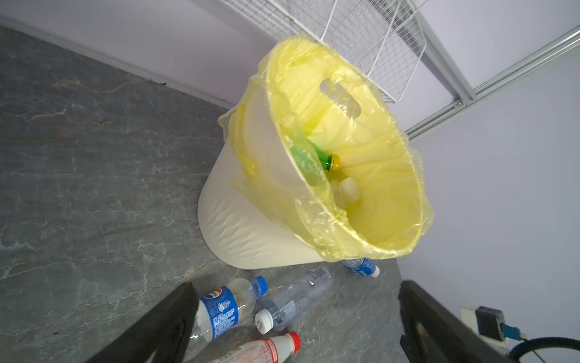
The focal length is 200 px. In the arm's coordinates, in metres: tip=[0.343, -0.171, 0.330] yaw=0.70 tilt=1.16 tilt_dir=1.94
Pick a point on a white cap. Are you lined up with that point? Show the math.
White cap: pixel (264, 320)
Spot straight below the gripper: (165, 315)
Gap right in the image ≈ 0.146 m
Gap up in the image ≈ -0.007 m
Image right, in the arm's axes = (cos(yaw), sin(yaw)) = (cos(0.70), sin(0.70)) = (0.765, 0.644)
Image up, in the arm's axes = (-sin(yaw), cos(yaw)) = (-0.644, 0.765)
Move = gap right · image right + gap up · image up = 0.146 · (0.765, 0.644) + (-0.007) · (-0.644, 0.765) = (0.116, 0.089) m
Goal = tip + move = (0.343, -0.171) + (0.116, 0.089) = (0.459, -0.082) m
Length of the move = √(0.116² + 0.089²) = 0.146 m
Lined up (within 0.02 m)? 0.146 ≥ 0.02, so no
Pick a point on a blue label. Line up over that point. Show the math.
Blue label: pixel (220, 304)
Spot straight below the gripper: (165, 315)
Gap right in the image ≈ 0.061 m
Gap up in the image ≈ 0.013 m
Image right, in the arm's axes = (cos(yaw), sin(yaw)) = (cos(0.70), sin(0.70)) = (0.765, 0.644)
Image up, in the arm's axes = (-sin(yaw), cos(yaw)) = (-0.644, 0.765)
Move = gap right · image right + gap up · image up = 0.061 · (0.765, 0.644) + 0.013 · (-0.644, 0.765) = (0.038, 0.049) m
Goal = tip + move = (0.343, -0.171) + (0.038, 0.049) = (0.381, -0.122) m
Length of the move = √(0.038² + 0.049²) = 0.062 m
Lined up before the move (within 0.02 m)? 0.062 ≥ 0.02, so no
